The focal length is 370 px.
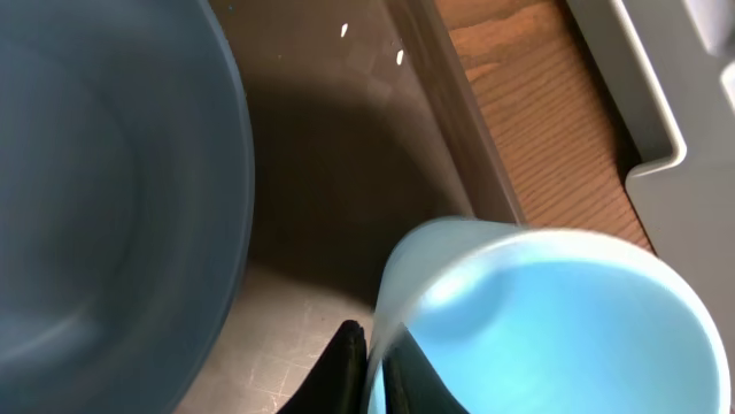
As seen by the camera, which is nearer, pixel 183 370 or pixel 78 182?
pixel 183 370

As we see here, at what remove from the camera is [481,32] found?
0.186 metres

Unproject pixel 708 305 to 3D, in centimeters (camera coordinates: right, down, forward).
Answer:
(17.6, 5.1, 19.3)

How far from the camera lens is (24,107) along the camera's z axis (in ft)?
0.428

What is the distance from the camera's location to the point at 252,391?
0.475 ft

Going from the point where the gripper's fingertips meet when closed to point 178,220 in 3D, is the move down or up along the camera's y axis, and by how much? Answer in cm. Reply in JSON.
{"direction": "up", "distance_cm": 2.9}

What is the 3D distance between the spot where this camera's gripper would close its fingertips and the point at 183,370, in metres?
0.048

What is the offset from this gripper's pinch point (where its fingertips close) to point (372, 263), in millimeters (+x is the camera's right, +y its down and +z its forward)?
(2, -10, 65)

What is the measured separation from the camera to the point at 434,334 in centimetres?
14.6

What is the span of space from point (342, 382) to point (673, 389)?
96mm

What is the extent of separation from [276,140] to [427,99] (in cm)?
7.1

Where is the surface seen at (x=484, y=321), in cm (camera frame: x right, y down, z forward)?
(4.4, 4.4, 14.4)

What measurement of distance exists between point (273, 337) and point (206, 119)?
87mm

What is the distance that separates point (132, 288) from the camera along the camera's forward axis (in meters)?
0.133

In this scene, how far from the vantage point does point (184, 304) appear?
11.4 centimetres

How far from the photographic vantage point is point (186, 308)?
0.111 metres

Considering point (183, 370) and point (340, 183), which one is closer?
point (183, 370)

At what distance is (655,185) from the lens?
18.6cm

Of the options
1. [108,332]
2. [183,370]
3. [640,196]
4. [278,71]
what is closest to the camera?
[183,370]

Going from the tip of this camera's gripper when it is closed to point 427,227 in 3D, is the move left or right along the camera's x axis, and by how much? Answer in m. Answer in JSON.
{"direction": "right", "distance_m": 0.026}

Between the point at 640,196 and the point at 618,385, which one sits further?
the point at 640,196

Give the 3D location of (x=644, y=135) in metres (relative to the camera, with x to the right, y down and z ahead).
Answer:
(0.137, -0.036, 0.184)

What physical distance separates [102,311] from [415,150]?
0.450 ft

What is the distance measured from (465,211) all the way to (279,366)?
0.343ft

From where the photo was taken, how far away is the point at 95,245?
134mm

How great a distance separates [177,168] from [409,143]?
0.311ft

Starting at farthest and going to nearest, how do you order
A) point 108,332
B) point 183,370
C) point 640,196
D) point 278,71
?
1. point 640,196
2. point 278,71
3. point 108,332
4. point 183,370
